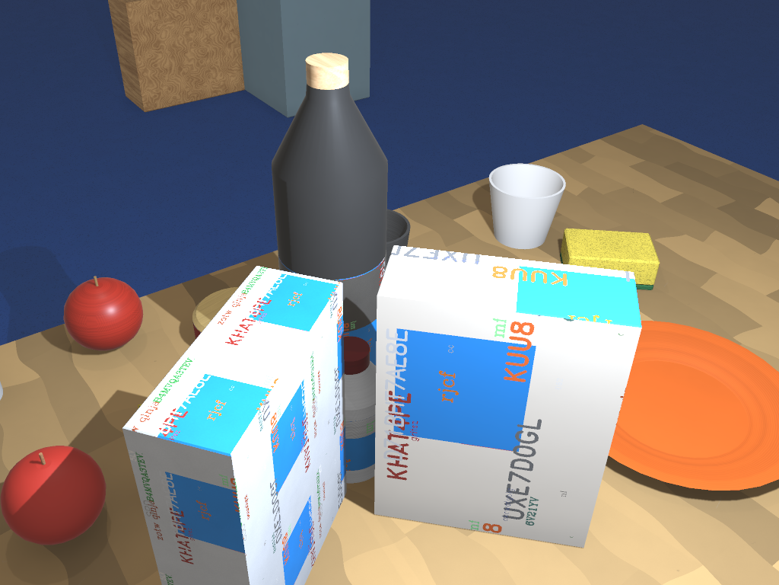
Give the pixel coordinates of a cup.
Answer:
(523, 212)

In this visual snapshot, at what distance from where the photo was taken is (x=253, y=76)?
9.535 feet

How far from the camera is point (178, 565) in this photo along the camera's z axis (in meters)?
0.454

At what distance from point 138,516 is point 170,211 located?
1.738 metres

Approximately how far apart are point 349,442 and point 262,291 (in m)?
0.168

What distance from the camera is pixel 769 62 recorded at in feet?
11.166

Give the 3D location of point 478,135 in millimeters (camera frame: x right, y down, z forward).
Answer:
(312, -546, 2703)

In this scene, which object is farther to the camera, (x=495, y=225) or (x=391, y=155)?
(x=391, y=155)

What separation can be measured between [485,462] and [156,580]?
25.1 cm

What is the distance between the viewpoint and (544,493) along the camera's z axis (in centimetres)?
55.8

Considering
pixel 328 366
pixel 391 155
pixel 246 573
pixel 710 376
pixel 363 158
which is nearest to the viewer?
pixel 246 573

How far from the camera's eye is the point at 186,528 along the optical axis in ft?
1.407

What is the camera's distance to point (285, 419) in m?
0.448

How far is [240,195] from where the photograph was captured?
2318mm

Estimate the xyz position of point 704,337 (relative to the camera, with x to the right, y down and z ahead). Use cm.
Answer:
(31.3, 4.5, 77.1)

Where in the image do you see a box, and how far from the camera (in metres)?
[247,438], 0.397 metres

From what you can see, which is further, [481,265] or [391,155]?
[391,155]

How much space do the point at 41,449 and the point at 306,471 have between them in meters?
0.214

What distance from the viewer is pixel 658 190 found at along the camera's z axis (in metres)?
1.059
